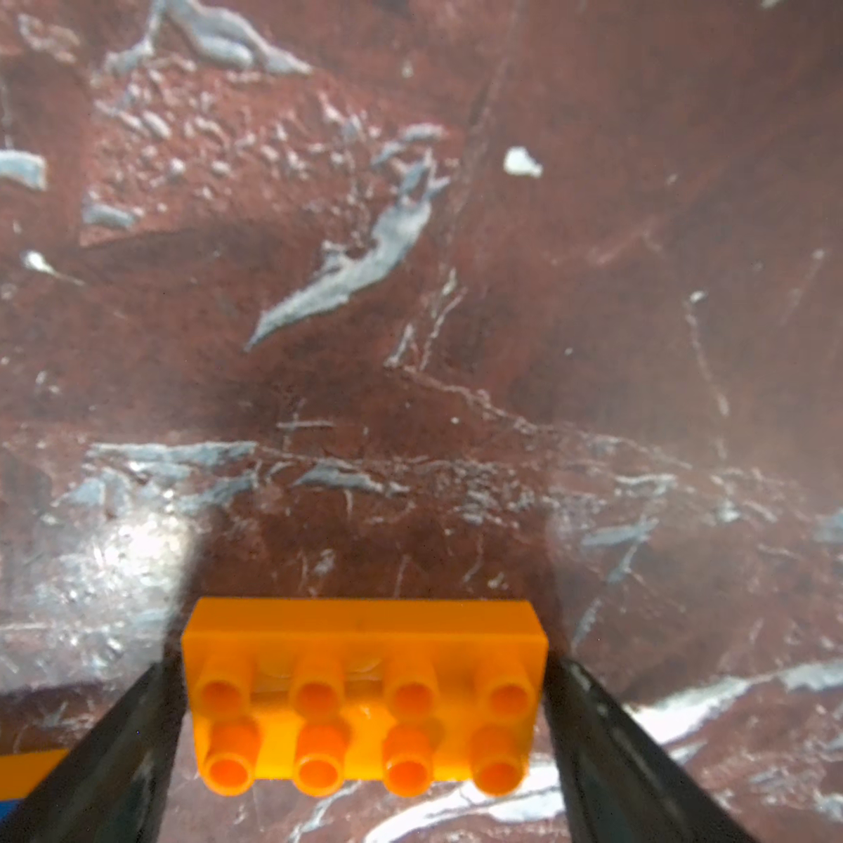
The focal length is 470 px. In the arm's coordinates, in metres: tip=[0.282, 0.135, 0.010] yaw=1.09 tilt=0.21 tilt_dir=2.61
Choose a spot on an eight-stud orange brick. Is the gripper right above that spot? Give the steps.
Eight-stud orange brick: pixel (364, 700)
Spot straight below the gripper: (363, 684)
Gap right in the picture ≈ 0.000 m
Gap up in the picture ≈ 0.006 m (measured parallel to the ground, though from here the point appears below the landing spot)
Picture right, in the arm's axes = (cos(yaw), sin(yaw)) = (cos(1.09), sin(1.09)) = (0.462, 0.887)
Picture up, in the arm's axes = (-sin(yaw), cos(yaw)) = (-0.887, 0.462)
Move = gap right × picture right + gap up × picture up = 0.000 × (0.462, 0.887) + 0.006 × (-0.887, 0.462) = (-0.005, 0.003) m
New position = tip + move = (0.282, 0.135) + (-0.005, 0.003) = (0.277, 0.138) m
Distance to move = √((-0.005)² + 0.003²) = 0.006 m
Lined up (within 0.02 m)? 0.006 < 0.02, so yes
